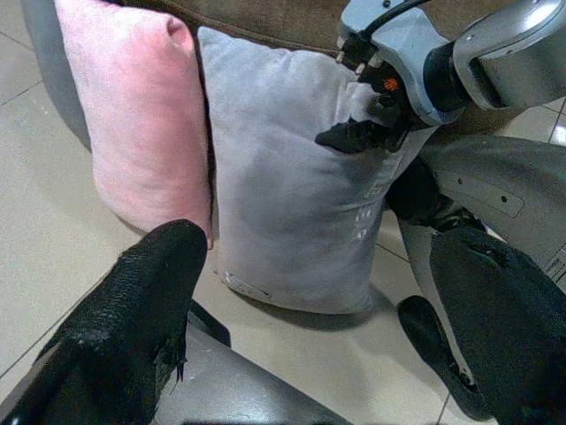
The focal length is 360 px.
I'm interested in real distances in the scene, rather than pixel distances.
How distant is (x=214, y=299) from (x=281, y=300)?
0.124 m

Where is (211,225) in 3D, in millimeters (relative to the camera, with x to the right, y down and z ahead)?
(-130, 25, 631)

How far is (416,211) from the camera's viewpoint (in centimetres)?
43.6

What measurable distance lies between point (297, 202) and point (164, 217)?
0.278m

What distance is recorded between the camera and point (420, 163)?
0.423 metres

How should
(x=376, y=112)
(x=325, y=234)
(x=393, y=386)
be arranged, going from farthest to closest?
(x=393, y=386) > (x=325, y=234) > (x=376, y=112)

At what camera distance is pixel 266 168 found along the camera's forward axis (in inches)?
15.96

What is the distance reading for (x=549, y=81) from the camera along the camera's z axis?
0.709 feet

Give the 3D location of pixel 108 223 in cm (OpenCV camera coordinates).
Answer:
(-33.7, 2.4, 68.3)

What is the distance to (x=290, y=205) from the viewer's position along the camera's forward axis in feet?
1.387

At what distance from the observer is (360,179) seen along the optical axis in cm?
38.4

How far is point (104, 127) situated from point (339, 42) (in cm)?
38.3

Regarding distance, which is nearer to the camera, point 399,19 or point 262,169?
point 399,19

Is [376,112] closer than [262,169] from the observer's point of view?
Yes

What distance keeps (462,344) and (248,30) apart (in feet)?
1.392

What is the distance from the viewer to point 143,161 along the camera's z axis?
0.519 m

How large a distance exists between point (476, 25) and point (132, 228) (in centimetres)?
62.3

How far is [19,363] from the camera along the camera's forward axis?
56.4 centimetres

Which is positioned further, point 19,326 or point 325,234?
point 19,326

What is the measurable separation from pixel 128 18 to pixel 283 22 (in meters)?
0.182

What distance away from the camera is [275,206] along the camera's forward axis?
43.1 cm

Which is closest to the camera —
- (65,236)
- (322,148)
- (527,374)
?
(527,374)

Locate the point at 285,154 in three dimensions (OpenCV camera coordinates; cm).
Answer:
(-0.1, -6.1, 39.0)
